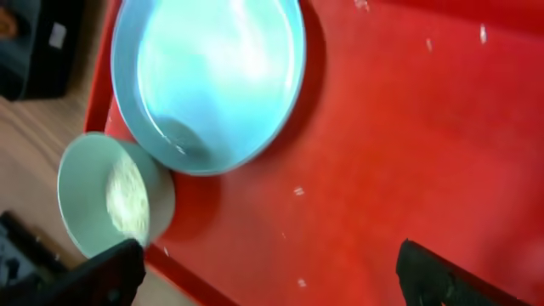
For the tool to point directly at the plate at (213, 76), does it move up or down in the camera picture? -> Up.
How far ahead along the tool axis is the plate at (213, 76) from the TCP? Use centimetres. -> Approximately 17.0 centimetres.
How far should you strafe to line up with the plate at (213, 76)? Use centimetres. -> 4.9 centimetres left.
